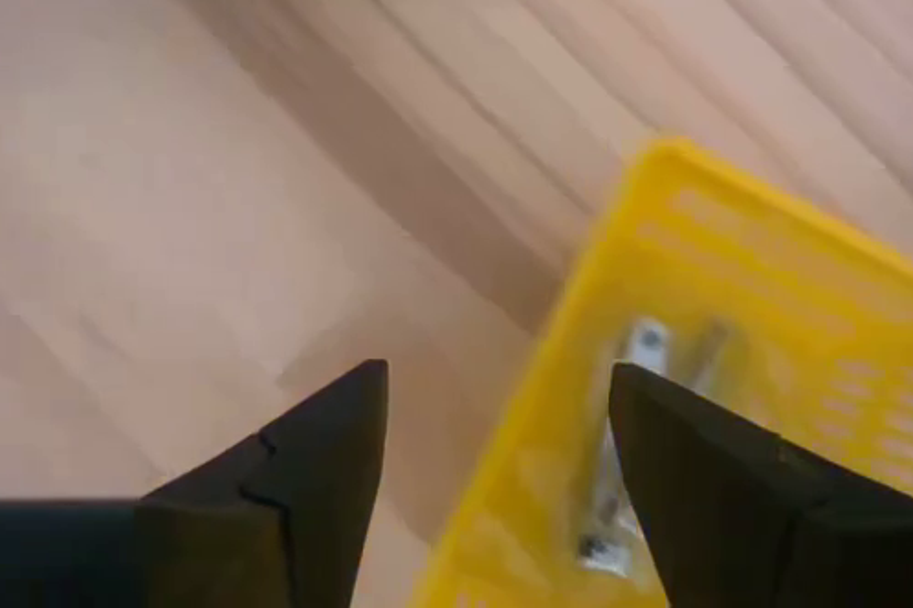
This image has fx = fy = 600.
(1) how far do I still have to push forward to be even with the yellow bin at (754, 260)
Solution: about 2.9 in
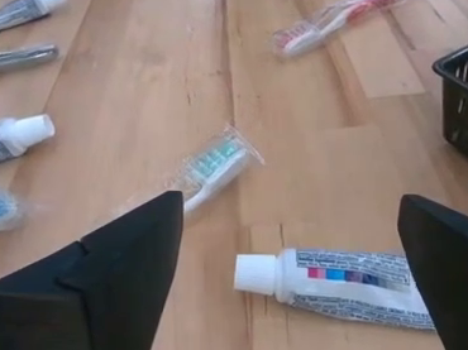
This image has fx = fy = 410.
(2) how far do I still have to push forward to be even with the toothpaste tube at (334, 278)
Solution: about 1.8 in
